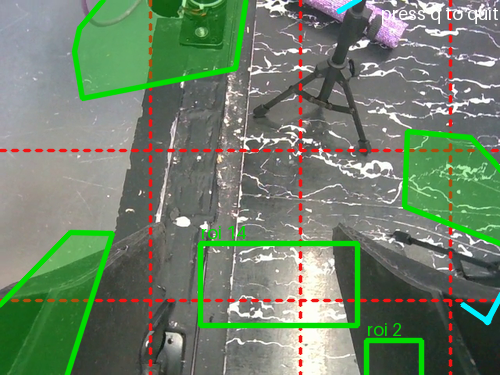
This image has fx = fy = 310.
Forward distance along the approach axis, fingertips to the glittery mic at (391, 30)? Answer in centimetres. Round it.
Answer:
39 cm.
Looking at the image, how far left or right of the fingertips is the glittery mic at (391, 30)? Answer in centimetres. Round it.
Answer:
Right: 21 cm.
